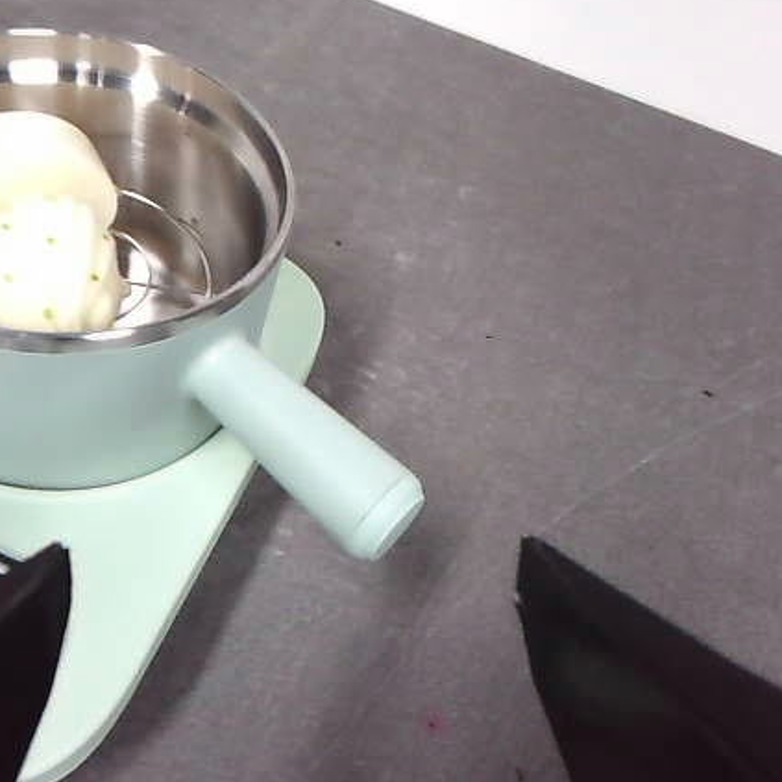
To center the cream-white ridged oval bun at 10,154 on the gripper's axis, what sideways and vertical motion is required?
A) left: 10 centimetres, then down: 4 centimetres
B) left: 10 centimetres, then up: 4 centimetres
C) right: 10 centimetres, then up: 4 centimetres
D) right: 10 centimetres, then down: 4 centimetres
B)
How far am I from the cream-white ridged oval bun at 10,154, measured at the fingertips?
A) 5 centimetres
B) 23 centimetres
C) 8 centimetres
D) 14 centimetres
B)
